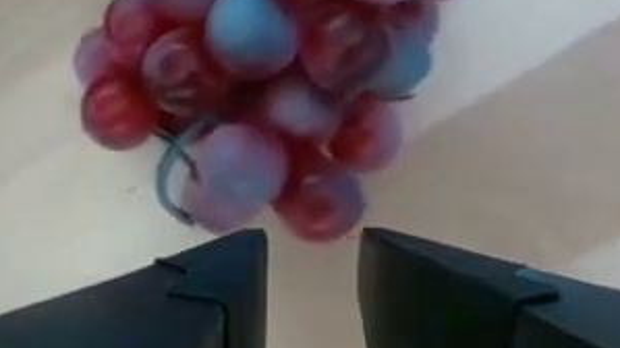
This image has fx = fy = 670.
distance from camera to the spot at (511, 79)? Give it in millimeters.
Roughly 169 millimeters from the viewpoint.

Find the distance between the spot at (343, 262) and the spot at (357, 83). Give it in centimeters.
approx 5.6 centimeters

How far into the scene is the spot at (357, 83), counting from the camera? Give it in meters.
It's 0.133 meters away.

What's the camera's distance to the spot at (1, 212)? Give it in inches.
Close to 6.9 inches.

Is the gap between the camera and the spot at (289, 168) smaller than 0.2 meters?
Yes.

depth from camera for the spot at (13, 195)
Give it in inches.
Depth: 6.9 inches.

